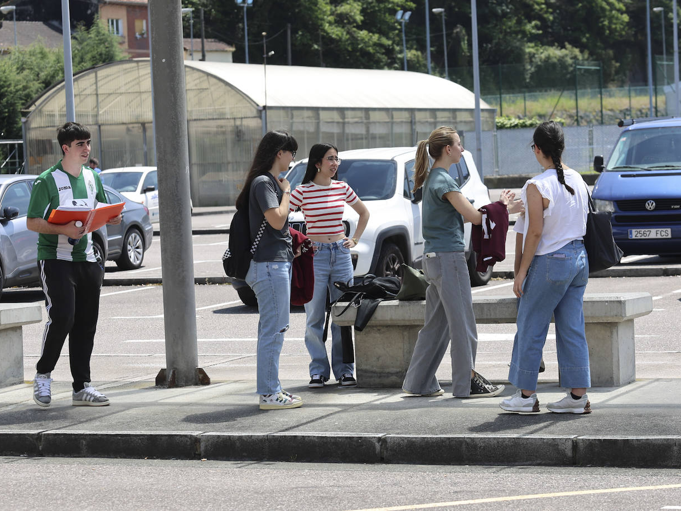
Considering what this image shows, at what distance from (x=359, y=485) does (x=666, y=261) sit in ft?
41.2

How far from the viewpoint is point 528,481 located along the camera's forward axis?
19.6 feet

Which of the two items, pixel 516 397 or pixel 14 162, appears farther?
pixel 14 162

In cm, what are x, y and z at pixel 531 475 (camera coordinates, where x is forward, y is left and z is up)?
(611, -103, -118)

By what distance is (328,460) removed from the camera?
6.72 m

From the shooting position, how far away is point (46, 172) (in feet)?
26.3

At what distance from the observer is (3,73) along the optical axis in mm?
57656

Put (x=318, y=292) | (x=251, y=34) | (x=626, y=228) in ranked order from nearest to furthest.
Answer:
(x=318, y=292), (x=626, y=228), (x=251, y=34)

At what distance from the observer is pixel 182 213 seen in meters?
8.71

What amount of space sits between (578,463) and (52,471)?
10.1ft

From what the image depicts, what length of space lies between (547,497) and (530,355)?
1542mm

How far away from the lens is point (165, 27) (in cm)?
865

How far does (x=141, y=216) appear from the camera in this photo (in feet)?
68.5

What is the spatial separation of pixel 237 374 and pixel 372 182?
512cm

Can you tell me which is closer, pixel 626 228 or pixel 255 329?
pixel 255 329

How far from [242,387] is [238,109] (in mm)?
33606

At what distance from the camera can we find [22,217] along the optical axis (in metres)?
16.0

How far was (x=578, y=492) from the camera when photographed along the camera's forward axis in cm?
565

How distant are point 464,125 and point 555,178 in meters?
45.2

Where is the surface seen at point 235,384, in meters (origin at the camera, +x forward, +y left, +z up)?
(8.85, 0.82, -1.01)

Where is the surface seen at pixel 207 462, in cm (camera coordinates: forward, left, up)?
(685, 81, -125)

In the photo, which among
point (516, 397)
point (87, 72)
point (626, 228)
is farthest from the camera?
point (87, 72)
